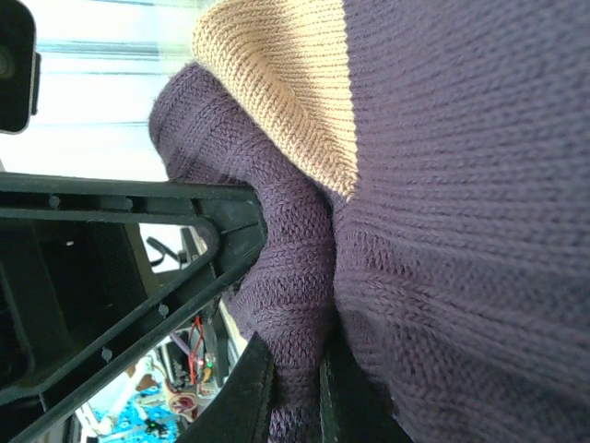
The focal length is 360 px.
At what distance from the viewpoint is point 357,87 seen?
2.91 inches

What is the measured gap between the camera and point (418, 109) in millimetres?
62

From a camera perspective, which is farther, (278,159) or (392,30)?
(278,159)

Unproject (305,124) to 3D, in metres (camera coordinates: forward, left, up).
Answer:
(0.084, -0.003, 0.022)

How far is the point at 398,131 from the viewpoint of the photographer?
2.62 inches

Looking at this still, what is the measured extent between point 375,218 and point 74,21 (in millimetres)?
580

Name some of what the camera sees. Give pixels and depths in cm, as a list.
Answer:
- peach cuff (287,75): 8.5 cm

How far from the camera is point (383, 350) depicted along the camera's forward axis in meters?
0.070

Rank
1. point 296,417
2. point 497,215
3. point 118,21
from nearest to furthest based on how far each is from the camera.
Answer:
point 497,215, point 296,417, point 118,21

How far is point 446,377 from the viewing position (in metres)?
0.063

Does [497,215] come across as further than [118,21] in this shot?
No

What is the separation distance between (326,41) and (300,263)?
0.158ft

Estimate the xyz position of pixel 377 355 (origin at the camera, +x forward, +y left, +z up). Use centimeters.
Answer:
(7.1, -1.7, -2.7)

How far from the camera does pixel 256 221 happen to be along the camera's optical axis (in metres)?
0.088

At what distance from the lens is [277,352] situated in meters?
0.075

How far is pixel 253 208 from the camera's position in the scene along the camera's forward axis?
88 millimetres

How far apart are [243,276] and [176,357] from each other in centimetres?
67.1

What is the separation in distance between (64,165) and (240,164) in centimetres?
58.3
